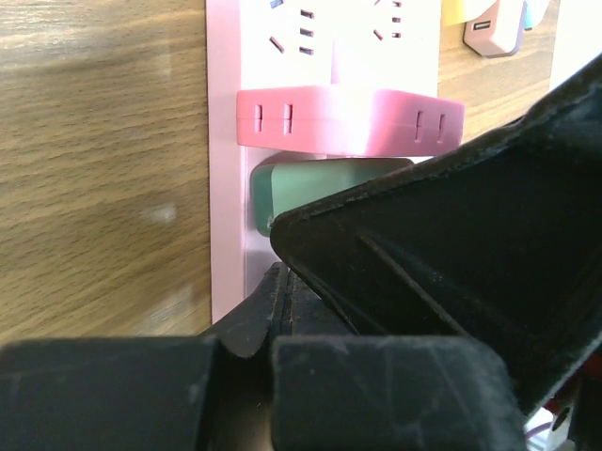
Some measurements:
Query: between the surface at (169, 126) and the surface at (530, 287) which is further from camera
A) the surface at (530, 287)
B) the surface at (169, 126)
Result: B
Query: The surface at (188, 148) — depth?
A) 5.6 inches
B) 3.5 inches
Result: A
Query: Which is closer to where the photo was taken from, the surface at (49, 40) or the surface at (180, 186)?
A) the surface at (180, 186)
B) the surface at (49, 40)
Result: B
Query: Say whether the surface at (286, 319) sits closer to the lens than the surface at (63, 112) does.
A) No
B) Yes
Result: B
